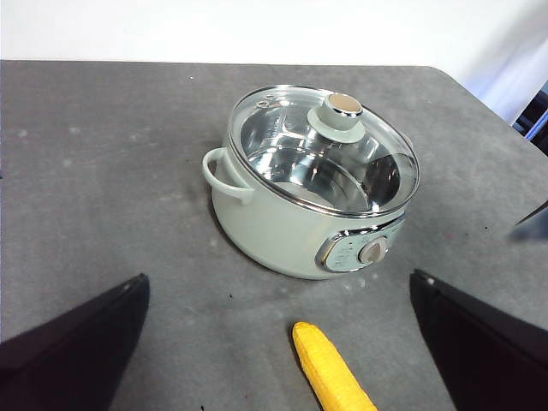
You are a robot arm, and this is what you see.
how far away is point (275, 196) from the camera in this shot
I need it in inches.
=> 15.4 in
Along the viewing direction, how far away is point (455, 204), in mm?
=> 682 mm
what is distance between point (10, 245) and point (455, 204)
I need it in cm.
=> 65.2 cm
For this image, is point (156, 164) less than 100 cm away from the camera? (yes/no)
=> yes
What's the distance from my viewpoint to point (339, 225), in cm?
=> 39.5 cm
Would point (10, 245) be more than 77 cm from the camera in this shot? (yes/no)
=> no
